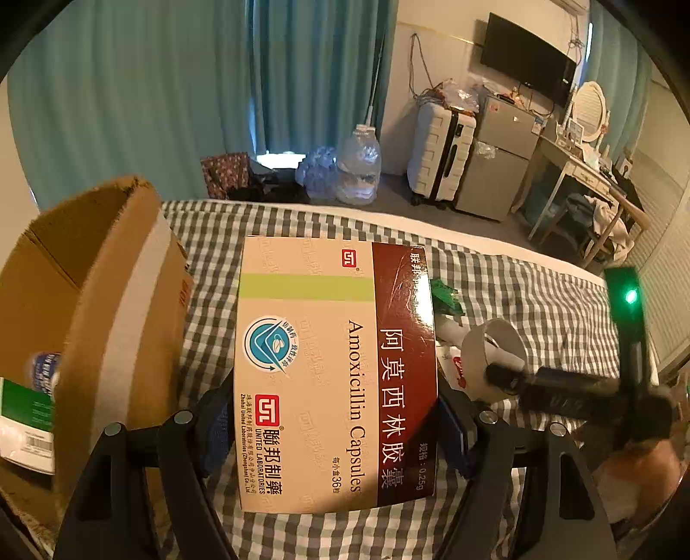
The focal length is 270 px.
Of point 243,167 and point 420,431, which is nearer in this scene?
point 420,431

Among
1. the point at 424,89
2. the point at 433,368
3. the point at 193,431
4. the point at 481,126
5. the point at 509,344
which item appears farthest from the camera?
the point at 424,89

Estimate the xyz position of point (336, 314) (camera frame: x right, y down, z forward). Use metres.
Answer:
(0.000, 0.007, 0.088)

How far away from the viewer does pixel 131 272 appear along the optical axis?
0.145 meters

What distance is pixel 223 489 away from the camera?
0.156m

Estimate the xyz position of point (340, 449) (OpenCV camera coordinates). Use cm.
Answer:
(0.2, 5.0, 7.4)

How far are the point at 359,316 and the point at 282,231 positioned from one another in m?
0.244

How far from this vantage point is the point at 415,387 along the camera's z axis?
8.5 centimetres

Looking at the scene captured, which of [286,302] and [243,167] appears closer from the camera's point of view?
[286,302]

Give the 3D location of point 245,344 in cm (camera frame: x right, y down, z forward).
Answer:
(-2.9, 1.6, 8.1)

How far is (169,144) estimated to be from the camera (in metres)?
0.816

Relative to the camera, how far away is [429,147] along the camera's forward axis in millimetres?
1207

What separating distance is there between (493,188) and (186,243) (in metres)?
1.619

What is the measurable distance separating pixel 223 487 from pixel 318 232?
0.936ft

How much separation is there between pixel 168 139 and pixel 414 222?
3.490 ft

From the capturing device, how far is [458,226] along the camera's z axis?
4.634ft

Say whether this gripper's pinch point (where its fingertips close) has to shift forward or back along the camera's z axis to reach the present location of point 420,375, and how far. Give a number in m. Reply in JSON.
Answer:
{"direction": "back", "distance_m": 0.044}

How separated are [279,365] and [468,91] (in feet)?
5.585

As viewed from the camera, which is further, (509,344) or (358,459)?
(509,344)

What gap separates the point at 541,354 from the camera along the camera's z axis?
9.41 inches

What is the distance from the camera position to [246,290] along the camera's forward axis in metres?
0.087

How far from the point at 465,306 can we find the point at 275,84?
186.0 centimetres

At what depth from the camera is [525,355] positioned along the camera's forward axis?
0.225m

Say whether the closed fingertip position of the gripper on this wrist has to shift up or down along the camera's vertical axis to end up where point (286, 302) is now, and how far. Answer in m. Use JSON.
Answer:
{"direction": "up", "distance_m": 0.032}

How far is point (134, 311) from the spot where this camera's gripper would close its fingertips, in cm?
14.0

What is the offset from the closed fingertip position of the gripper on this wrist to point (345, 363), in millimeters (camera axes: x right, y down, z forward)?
(4, -12, -47)

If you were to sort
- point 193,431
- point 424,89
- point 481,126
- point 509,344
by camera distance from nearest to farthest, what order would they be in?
point 193,431 → point 509,344 → point 481,126 → point 424,89
